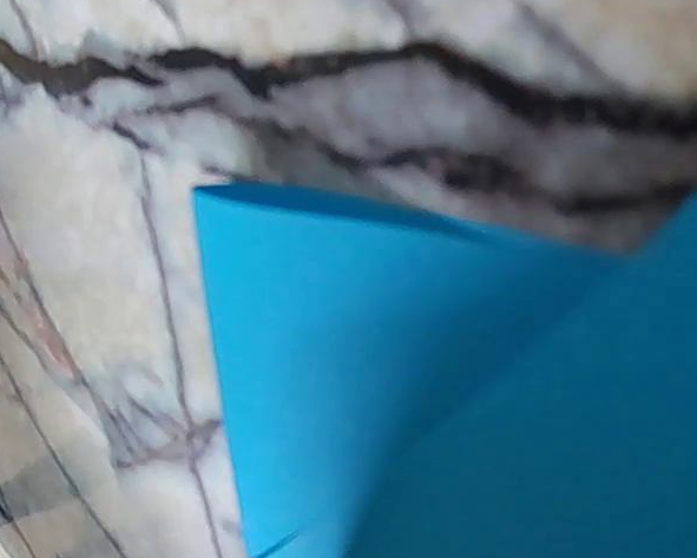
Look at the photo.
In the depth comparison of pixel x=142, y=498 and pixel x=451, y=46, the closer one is pixel x=451, y=46.
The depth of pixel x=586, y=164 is 5.8 cm.
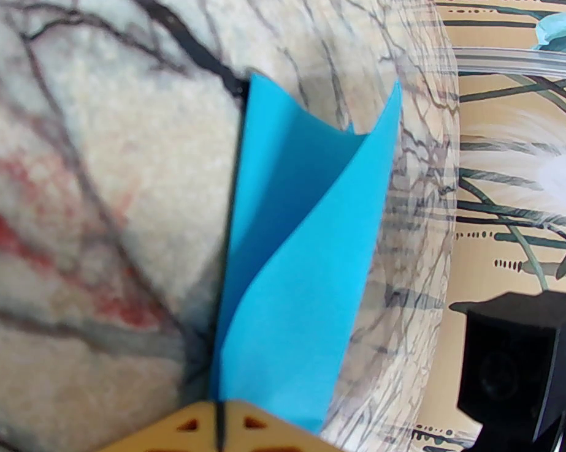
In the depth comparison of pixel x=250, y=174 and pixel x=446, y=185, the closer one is pixel x=250, y=174.
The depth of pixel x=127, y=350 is 7.4 cm.
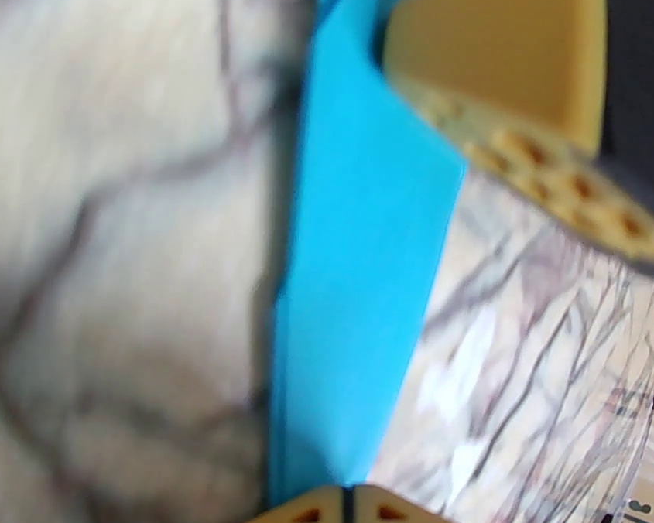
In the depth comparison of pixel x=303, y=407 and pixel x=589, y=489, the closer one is pixel x=303, y=407.
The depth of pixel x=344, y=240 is 8.6 cm.
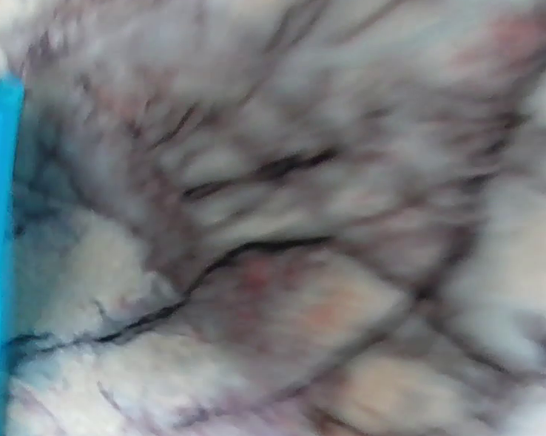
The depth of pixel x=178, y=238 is 11.7 cm.
